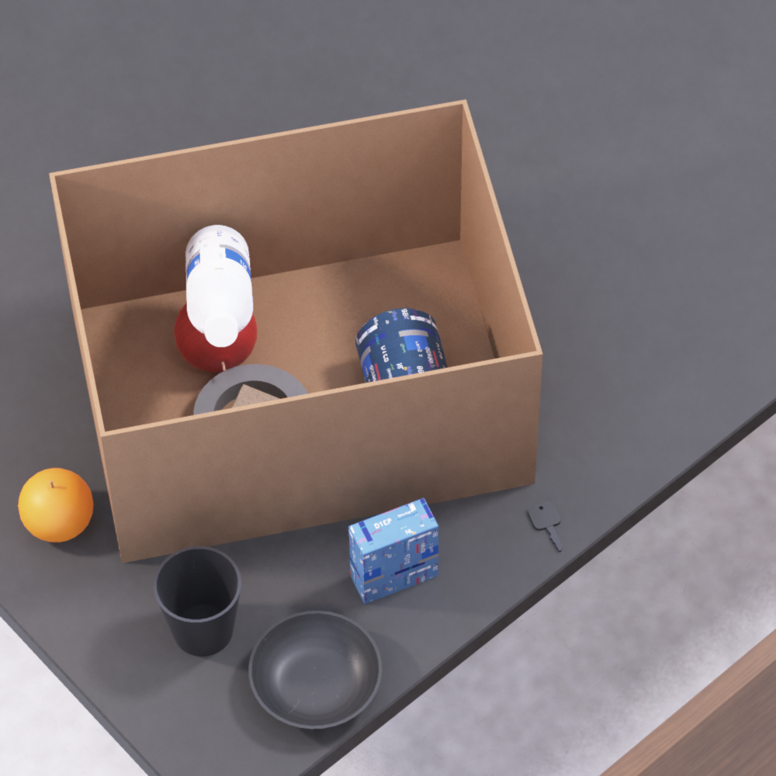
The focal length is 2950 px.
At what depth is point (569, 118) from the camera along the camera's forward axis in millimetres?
3063

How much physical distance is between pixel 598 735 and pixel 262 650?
946mm

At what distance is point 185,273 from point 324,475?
0.31 metres

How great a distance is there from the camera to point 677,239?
9.761ft

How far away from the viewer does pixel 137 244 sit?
286.4 cm

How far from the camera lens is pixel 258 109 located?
121.03 inches

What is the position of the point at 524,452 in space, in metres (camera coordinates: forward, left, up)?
(2.765, -0.129, -0.061)

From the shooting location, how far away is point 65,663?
2713mm

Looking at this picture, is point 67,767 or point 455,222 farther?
point 67,767

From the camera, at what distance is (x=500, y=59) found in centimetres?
310.8

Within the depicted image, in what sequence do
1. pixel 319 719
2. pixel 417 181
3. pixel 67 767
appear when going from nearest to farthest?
1. pixel 319 719
2. pixel 417 181
3. pixel 67 767

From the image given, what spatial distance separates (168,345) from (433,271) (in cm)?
27.7

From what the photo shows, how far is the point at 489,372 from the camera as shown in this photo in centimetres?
263.8

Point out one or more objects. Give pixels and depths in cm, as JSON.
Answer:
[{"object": "key", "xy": [545, 520], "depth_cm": 278.9}, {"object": "box", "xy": [393, 550], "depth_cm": 268.6}]

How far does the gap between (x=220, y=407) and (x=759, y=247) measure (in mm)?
571

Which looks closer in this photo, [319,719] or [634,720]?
[319,719]

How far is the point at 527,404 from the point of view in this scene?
8.848 feet

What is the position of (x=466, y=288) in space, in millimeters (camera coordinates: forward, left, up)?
(2940, -79, 100)
